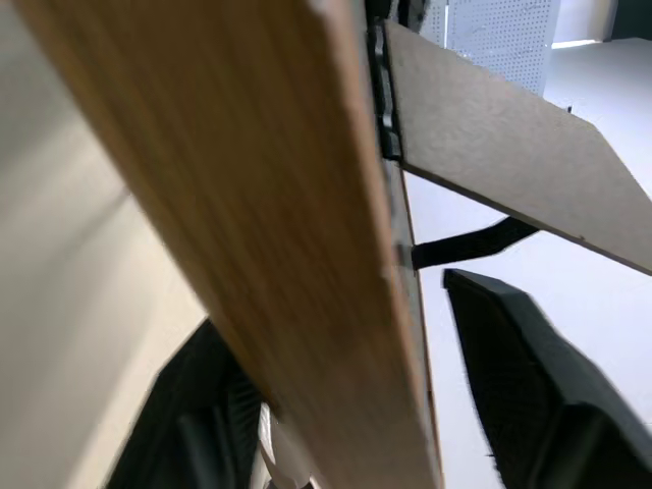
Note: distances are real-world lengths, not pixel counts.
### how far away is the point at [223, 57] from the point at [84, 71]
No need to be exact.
2 cm.

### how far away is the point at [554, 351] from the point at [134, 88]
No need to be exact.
8 cm.

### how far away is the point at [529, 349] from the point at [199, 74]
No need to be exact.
7 cm.

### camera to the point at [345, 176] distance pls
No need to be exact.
7 cm.

